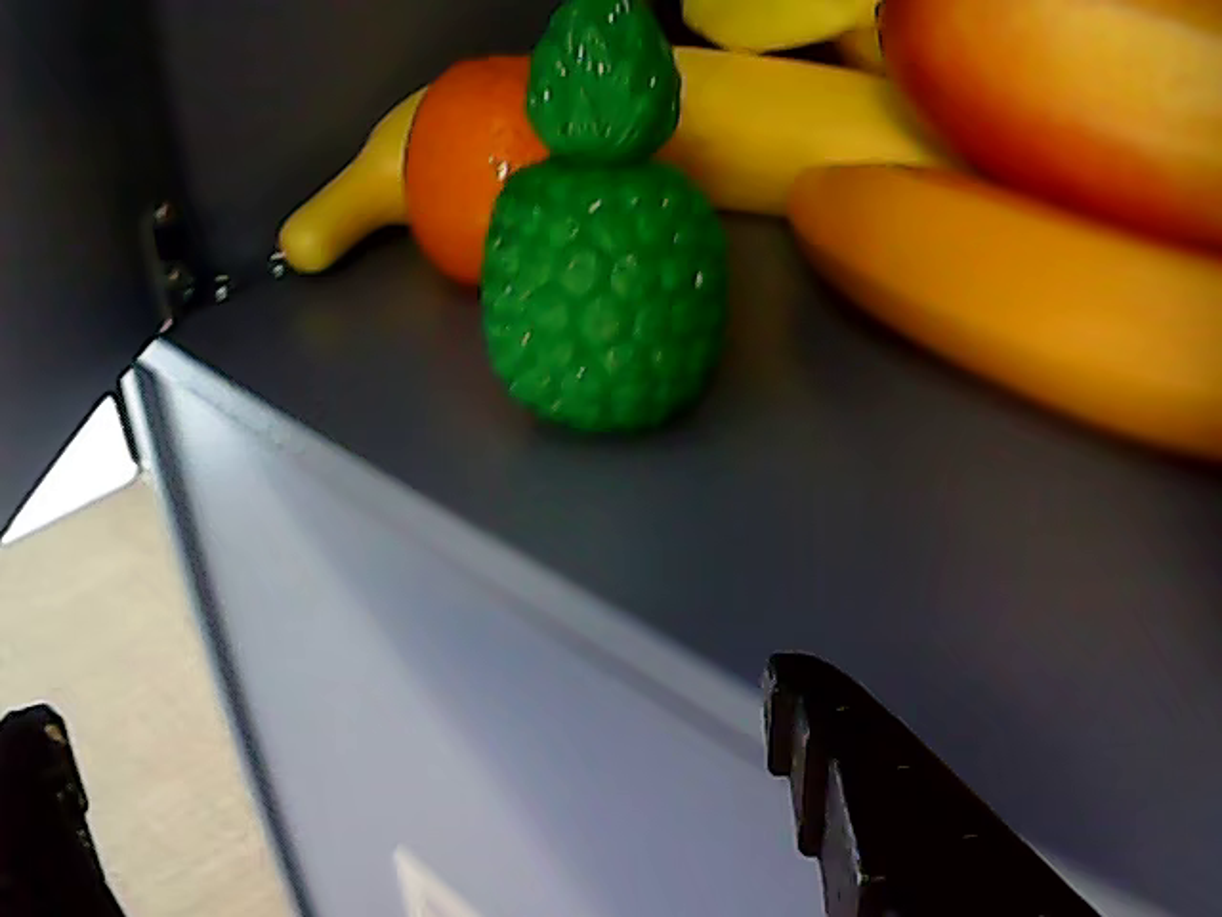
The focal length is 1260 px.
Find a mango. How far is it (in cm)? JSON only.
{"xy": [1068, 94], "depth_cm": 18.5}
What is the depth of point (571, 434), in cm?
21.2
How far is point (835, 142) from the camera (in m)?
0.255
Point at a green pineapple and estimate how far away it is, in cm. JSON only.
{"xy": [602, 285], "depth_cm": 18.5}
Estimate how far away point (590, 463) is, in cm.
20.5
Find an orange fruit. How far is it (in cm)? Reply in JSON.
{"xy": [457, 165], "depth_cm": 24.0}
